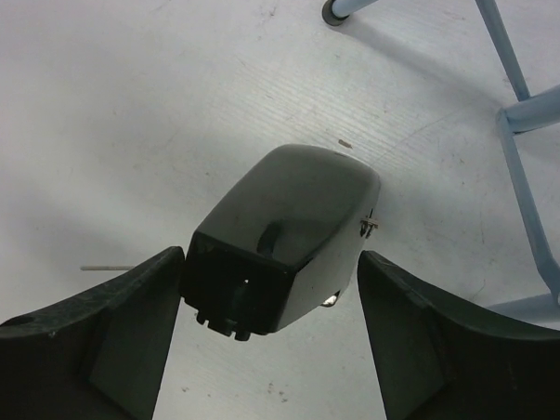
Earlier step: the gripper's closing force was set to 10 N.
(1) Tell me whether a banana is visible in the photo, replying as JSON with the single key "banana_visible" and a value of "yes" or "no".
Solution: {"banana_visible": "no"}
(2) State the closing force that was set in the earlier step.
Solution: The closing force was set to 10 N.
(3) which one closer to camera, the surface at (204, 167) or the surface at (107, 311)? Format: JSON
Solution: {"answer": "surface at (107, 311)"}
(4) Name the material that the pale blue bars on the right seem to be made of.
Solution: Painted metal
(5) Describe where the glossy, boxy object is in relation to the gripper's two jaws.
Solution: The glossy, boxy object is between the gripper's two jaws.
